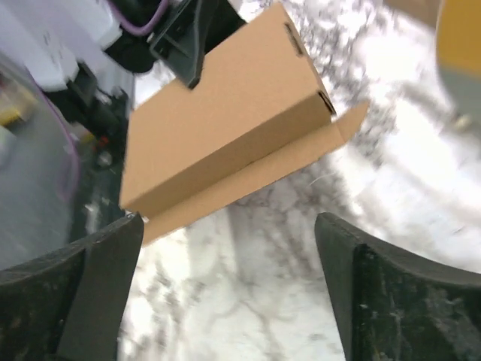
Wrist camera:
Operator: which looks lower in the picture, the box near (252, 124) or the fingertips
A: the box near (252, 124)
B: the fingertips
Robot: B
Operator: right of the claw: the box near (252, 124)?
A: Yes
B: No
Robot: A
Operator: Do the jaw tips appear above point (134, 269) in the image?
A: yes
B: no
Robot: A
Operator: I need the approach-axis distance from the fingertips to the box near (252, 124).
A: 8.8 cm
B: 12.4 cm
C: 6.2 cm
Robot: A
